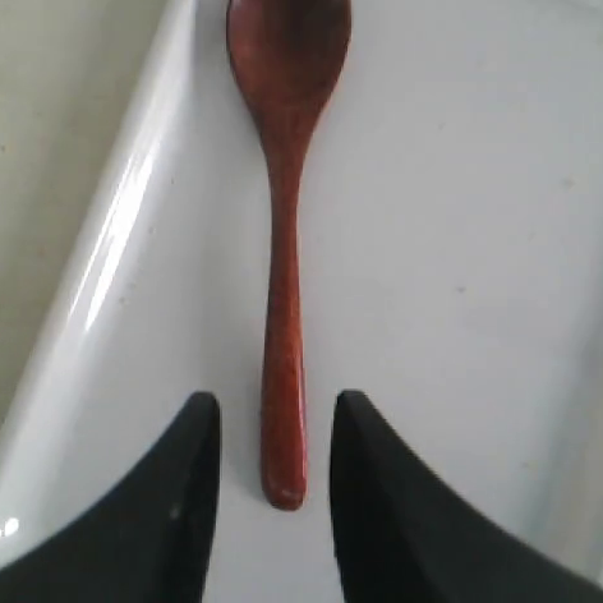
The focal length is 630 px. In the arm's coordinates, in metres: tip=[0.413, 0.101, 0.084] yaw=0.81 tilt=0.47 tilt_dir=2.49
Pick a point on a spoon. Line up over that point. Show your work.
Spoon: at (289, 35)
Going straight down, the gripper lands at: (285, 396)
Offset right in the image ≈ -0.001 m
Offset up in the image ≈ 0.120 m
Image right, in the arm's axes = (cos(yaw), sin(yaw)) = (cos(0.81), sin(0.81)) = (0.689, 0.724)
Image up, in the arm's axes = (-sin(yaw), cos(yaw)) = (-0.724, 0.689)
Move = offset right * image right + offset up * image up = -0.001 * (0.689, 0.724) + 0.120 * (-0.724, 0.689) = (-0.088, 0.082) m
New position = tip + move = (0.413, 0.101) + (-0.088, 0.082) = (0.325, 0.183) m
Length of the move = sqrt((-0.088)^2 + 0.082^2) = 0.120 m
Lined up before moving (within 0.02 m)? 0.120 >= 0.02, so no
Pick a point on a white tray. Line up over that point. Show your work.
White tray: at (496, 210)
Going straight down, the gripper lands at: (285, 396)
Offset right in the image ≈ 0.071 m
Offset up in the image ≈ 0.065 m
Image right, in the arm's axes = (cos(yaw), sin(yaw)) = (cos(0.81), sin(0.81)) = (0.689, 0.724)
Image up, in the arm's axes = (-sin(yaw), cos(yaw)) = (-0.724, 0.689)
Move = offset right * image right + offset up * image up = 0.071 * (0.689, 0.724) + 0.065 * (-0.724, 0.689) = (0.002, 0.096) m
New position = tip + move = (0.413, 0.101) + (0.002, 0.096) = (0.415, 0.197) m
Length of the move = sqrt(0.002^2 + 0.096^2) = 0.096 m
Lined up before moving (within 0.02 m)? 0.096 >= 0.02, so no
